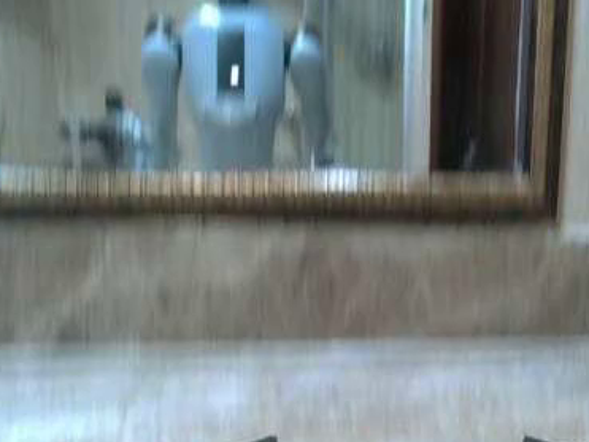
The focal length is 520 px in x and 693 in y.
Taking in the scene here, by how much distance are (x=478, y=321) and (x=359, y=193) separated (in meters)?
0.219

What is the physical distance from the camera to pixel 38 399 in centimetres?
58.1

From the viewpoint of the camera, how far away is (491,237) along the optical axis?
69.1 centimetres

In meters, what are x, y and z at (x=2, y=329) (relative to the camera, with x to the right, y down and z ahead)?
(-0.380, 0.110, 0.735)

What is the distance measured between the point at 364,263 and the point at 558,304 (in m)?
0.284

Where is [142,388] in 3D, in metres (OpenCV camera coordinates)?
(-0.167, 0.141, 0.595)

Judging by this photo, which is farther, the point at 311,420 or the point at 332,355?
the point at 332,355

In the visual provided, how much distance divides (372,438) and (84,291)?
43.9 cm

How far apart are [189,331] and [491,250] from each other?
425 mm

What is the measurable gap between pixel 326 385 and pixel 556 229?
1.229ft

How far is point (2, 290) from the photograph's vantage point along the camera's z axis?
2.401ft

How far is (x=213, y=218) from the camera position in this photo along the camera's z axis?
715mm

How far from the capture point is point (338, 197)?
27.25 inches

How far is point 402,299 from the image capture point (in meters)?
0.704

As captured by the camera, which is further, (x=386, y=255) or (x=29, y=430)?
(x=386, y=255)

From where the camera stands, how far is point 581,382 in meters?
0.562

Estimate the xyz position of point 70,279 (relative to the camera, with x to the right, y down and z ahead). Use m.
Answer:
(-0.290, 0.060, 0.727)

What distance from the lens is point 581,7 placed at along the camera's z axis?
0.685 meters

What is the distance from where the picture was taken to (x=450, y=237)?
695 mm

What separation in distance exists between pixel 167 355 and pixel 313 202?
240 millimetres
